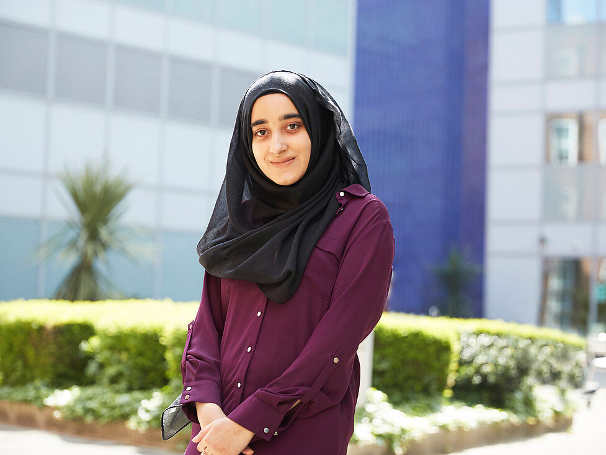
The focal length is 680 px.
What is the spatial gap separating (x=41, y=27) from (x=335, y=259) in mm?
11872

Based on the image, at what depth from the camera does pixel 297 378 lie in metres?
1.59

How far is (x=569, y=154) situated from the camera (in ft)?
55.2

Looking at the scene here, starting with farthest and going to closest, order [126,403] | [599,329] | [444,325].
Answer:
[599,329]
[444,325]
[126,403]

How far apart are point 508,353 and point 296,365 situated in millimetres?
5342

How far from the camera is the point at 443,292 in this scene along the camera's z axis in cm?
2336

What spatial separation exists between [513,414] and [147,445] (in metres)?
3.30

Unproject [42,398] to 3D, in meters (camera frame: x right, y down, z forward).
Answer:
(-2.14, 1.41, 5.53)

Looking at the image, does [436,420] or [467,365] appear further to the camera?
[467,365]

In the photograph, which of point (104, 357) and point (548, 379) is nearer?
point (104, 357)

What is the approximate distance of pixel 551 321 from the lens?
666 inches

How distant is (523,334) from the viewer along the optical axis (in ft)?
23.5

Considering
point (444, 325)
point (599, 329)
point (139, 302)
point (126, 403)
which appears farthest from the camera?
point (599, 329)

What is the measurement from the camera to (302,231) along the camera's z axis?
68.2 inches

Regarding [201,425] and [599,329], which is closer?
[201,425]

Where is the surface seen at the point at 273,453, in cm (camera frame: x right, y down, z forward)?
(-7, 54, 161)

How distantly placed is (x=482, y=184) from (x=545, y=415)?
21.2 meters

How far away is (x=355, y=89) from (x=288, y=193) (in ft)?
78.2

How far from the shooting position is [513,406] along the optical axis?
20.9 ft

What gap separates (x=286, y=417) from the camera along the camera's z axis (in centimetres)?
164

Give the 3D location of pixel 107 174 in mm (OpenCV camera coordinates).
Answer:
(-2660, -726, 9170)

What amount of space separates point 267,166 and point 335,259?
307mm

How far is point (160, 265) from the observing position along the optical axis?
13.2 metres
